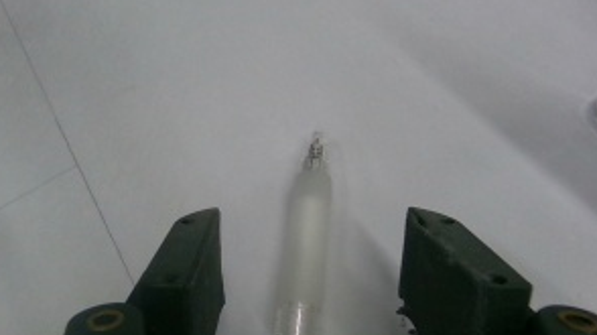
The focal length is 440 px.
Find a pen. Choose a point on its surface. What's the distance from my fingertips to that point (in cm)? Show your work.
Where the fingertips would meet: at (308, 244), depth ≈ 11.2 cm
Pen: at (299, 281), depth ≈ 12.2 cm
Forward = object depth − fingertip depth = 12.2 − 11.2 = 1.0 cm
Right of the fingertips ≈ -0.2 cm
Down from the fingertips ≈ 1.1 cm
Distance = √(forward² + right² + down²) = √(1.0² + (-0.2)² + 1.1²) = 1.5 cm
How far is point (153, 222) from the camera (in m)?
0.14
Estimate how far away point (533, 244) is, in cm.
11.8
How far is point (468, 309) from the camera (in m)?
0.07
